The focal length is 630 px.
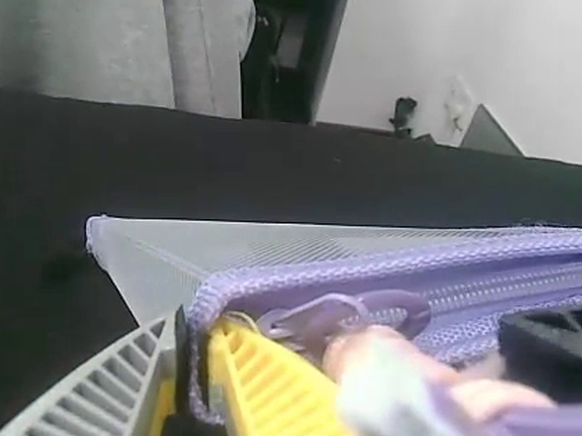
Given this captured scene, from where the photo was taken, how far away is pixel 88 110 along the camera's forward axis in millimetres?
436

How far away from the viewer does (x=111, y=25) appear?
1.697 ft

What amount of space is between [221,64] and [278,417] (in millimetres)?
570

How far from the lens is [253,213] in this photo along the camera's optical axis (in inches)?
15.03

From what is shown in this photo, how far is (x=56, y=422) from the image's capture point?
8.7 centimetres

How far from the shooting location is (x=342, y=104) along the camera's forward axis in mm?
2126

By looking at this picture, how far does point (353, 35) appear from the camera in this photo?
78.69 inches

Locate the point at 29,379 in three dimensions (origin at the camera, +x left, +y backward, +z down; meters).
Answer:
(0.108, -0.257, 0.067)

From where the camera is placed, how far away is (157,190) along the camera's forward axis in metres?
0.379

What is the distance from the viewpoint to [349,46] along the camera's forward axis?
6.611ft

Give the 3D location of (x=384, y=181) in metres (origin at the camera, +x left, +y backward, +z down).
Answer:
(-0.064, -0.441, -0.026)

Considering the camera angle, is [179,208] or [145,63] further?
[145,63]

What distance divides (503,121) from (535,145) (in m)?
0.164

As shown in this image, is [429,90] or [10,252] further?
[429,90]

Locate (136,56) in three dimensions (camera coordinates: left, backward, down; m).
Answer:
(0.133, -0.538, -0.140)

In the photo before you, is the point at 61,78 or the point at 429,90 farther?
the point at 429,90

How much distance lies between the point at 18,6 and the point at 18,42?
31mm

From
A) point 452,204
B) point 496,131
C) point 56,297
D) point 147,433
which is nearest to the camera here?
point 147,433

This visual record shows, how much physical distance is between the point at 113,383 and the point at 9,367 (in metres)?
0.191

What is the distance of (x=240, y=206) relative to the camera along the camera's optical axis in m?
0.384

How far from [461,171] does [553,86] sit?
103.0 cm

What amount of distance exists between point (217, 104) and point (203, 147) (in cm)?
22.2

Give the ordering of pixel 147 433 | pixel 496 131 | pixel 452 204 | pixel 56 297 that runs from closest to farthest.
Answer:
pixel 147 433 → pixel 56 297 → pixel 452 204 → pixel 496 131
